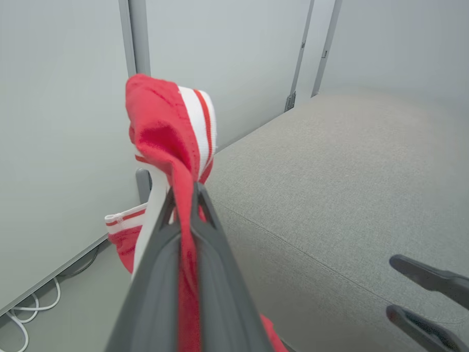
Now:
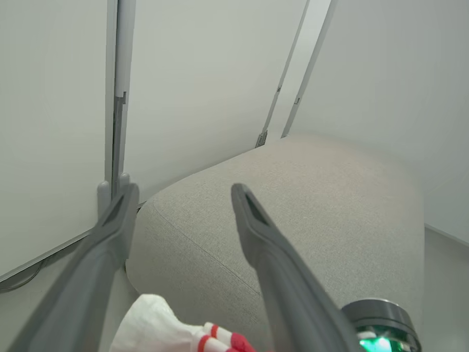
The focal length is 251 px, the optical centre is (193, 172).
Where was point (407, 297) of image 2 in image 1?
[464, 244]
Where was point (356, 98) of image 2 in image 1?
[391, 40]
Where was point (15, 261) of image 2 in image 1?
[75, 249]
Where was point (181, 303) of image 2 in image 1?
hidden
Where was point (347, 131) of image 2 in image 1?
[384, 78]
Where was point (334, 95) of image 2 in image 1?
[365, 41]
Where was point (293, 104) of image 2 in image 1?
[320, 58]
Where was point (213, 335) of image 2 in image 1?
moved
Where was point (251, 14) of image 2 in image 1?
out of view
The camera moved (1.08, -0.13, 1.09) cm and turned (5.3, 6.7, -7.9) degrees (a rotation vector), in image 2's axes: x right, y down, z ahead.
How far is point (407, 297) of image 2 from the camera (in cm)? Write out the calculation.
In image 1: (464, 244)
Lens distortion: too large to triangulate
Depth: about 40.9 cm
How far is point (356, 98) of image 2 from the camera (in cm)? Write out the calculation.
In image 1: (391, 40)
Lens distortion: too large to triangulate
Depth: about 120.4 cm
